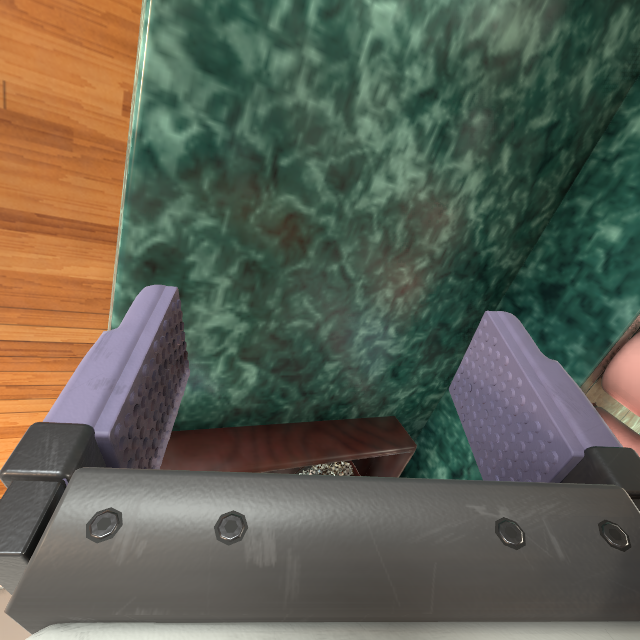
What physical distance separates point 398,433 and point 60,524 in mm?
376

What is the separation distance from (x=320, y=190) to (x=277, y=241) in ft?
0.14

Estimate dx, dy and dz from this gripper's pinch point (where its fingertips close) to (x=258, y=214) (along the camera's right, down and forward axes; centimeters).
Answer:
(-4.1, -7.3, 11.0)

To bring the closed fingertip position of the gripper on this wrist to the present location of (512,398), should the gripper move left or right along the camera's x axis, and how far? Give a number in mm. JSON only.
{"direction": "right", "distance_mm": 49}

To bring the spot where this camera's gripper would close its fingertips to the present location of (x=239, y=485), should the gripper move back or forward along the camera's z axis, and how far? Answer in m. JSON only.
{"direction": "back", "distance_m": 0.069}

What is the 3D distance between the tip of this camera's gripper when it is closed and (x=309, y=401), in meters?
0.24

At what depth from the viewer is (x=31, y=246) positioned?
1.02 meters

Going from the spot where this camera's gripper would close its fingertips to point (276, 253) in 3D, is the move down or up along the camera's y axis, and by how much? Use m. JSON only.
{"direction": "up", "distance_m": 0.053}

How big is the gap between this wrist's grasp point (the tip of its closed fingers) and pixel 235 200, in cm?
13.8

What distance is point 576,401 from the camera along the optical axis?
95 millimetres

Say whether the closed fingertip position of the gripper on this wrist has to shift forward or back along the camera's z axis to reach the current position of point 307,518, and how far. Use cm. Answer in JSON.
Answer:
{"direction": "back", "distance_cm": 7.2}

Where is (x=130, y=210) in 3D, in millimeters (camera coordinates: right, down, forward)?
(-103, -60, 211)

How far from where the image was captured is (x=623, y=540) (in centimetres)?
6.2

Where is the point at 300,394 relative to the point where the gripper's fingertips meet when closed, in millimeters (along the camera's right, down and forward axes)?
(-21, 59, 216)

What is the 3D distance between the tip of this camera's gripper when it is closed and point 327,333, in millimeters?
188

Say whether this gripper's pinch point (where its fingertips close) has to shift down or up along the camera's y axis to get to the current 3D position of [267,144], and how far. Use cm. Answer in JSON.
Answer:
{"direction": "up", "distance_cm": 10.8}

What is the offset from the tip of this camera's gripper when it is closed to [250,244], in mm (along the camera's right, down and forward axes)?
(-48, -56, 119)

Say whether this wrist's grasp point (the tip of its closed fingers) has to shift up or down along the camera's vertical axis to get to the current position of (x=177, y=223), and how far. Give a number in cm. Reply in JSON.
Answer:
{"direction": "up", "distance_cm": 6.4}

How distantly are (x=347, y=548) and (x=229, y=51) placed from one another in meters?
0.22

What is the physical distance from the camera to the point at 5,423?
126.4 cm
